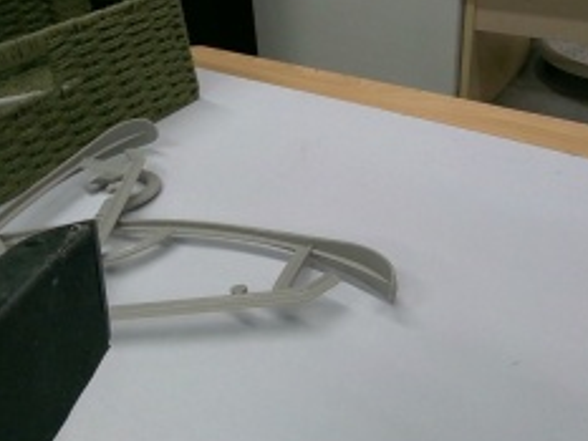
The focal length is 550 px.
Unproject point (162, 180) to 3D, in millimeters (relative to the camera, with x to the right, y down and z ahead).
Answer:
(-111, -35, 470)

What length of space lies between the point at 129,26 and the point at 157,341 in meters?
0.32

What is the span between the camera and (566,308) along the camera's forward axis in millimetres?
312

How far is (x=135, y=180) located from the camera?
1.477ft

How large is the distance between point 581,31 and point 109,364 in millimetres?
1414

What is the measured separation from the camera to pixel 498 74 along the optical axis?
1.74 m

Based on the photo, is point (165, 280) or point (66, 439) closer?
point (66, 439)

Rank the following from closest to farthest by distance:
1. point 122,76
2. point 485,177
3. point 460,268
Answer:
point 460,268 < point 485,177 < point 122,76

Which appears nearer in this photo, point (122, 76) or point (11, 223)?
point (11, 223)

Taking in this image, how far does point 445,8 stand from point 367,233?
127.9 centimetres

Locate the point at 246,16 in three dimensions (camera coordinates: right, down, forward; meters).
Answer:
(-0.141, -0.606, 1.614)

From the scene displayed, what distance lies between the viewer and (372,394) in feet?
0.93

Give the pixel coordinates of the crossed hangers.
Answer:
(258, 240)

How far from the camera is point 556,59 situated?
5.881 ft

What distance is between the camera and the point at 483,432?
0.26m

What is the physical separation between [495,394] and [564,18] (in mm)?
1342

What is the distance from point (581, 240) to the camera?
354mm

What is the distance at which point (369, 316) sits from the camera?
324 mm
